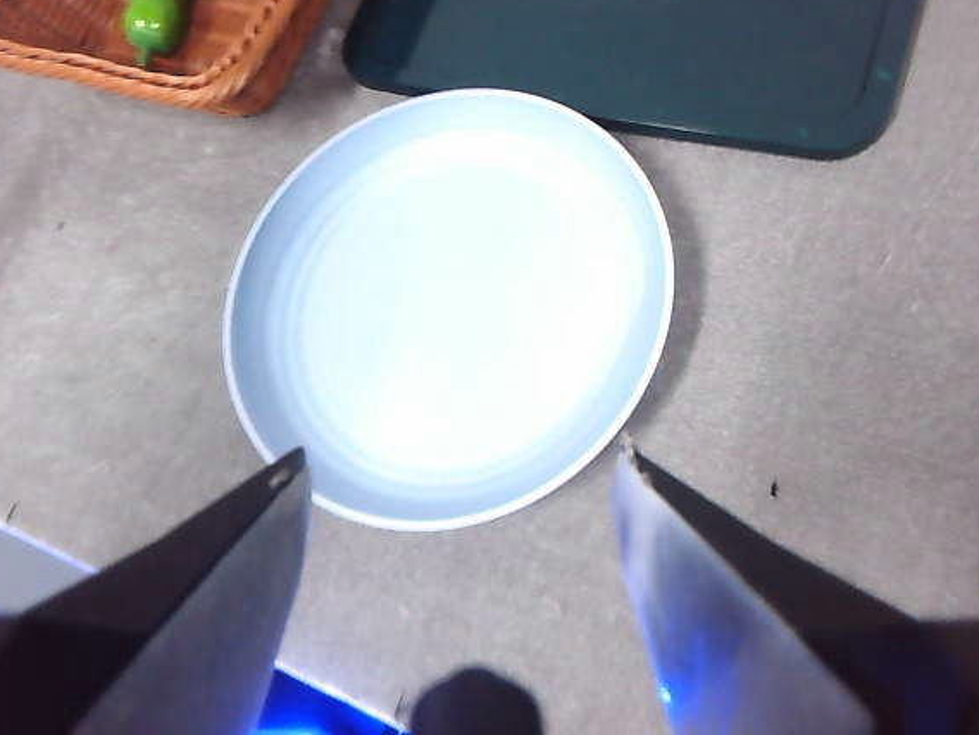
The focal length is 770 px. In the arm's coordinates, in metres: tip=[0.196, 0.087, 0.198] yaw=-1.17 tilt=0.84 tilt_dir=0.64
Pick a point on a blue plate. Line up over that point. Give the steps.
Blue plate: pixel (450, 304)
Where the gripper would land: (593, 609)
Offset right in the picture ≈ -0.055 m
Offset up in the picture ≈ 0.130 m
Picture right, in the arm's axes = (cos(yaw), sin(yaw)) = (cos(-1.17), sin(-1.17)) = (0.390, -0.921)
Picture up, in the arm's axes = (-sin(yaw), cos(yaw)) = (0.921, 0.390)
Move = offset right × picture right + offset up × picture up = -0.055 × (0.390, -0.921) + 0.130 × (0.921, 0.390) = (0.098, 0.101) m
Target = tip + move = (0.196, 0.087) + (0.098, 0.101) = (0.294, 0.188) m
Length of the move = √(0.098² + 0.101²) = 0.141 m
Already lined up (within 0.02 m)? 0.141 ≥ 0.02, so no
